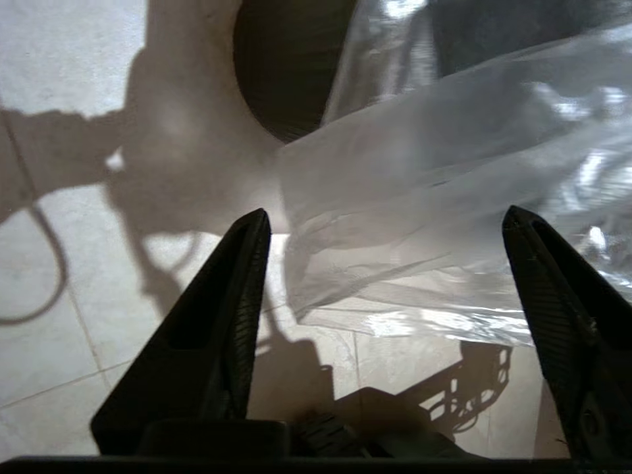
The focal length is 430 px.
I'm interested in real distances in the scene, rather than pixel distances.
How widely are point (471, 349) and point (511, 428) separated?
319 mm

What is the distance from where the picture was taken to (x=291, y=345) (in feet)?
1.854

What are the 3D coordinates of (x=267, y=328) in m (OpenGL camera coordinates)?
(-0.063, -0.117, -0.547)

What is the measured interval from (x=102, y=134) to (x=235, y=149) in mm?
124

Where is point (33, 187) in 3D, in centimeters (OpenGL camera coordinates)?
(-24.6, 4.3, -38.8)

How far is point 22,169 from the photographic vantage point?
0.381m

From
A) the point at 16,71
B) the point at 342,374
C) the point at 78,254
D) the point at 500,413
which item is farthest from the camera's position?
the point at 500,413

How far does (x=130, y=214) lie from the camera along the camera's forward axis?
430mm

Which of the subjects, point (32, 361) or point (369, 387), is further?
point (369, 387)

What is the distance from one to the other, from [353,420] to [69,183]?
0.507 m

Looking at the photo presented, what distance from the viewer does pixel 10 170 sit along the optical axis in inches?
14.84

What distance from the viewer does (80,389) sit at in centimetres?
45.3

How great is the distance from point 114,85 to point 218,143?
0.346ft

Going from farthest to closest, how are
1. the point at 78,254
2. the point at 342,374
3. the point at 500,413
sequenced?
the point at 500,413
the point at 342,374
the point at 78,254

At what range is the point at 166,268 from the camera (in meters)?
0.461

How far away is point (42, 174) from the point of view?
38.8 cm

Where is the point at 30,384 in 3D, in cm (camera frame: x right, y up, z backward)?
(-27.8, -14.4, -43.0)

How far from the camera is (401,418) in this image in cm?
71.7

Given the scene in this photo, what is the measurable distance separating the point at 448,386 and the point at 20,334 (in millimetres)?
647

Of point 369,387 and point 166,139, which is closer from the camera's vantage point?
point 166,139

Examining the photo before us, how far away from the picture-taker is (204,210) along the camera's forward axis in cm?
46.3

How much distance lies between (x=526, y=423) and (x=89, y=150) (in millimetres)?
1024
